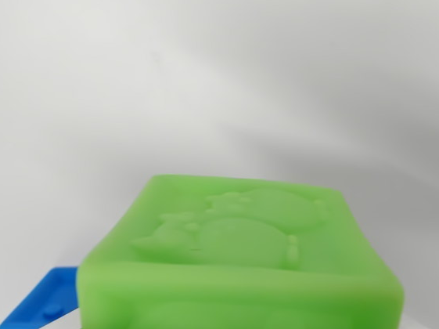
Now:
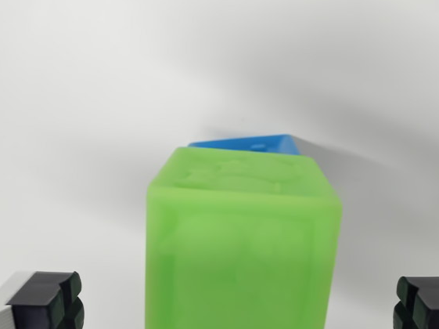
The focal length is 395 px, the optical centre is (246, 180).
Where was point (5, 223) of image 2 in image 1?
out of view
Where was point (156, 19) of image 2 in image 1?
[21, 160]
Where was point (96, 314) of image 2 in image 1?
out of view
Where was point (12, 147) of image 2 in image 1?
out of view
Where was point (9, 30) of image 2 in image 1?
out of view
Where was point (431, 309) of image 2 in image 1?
out of view
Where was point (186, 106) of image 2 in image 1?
[51, 236]
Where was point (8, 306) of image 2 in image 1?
out of view
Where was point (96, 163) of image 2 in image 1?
out of view
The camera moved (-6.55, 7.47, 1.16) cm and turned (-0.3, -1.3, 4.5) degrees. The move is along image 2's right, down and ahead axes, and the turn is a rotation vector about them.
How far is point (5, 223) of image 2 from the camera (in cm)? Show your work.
In image 1: out of view, so can't triangulate
Estimated depth: about 22.1 cm
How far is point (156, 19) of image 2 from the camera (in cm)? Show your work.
In image 1: (21, 160)
Lens distortion: small
With the camera's turn undone = (21, 160) rotated by (0.3, 1.3, -4.5) degrees = (32, 175)
Disparity in y = 175 - 19 = 156 px
Pixels from centre = 175 - 180 = -5 px
Depth = (focal length * move down - pixels from centre * move ahead) / disparity = (395 * 7.47 - (-5) * 1.16) / 156 = (2950.65 - (-5.8)) / 156 = 2956.45 / 156 = 19.0 cm
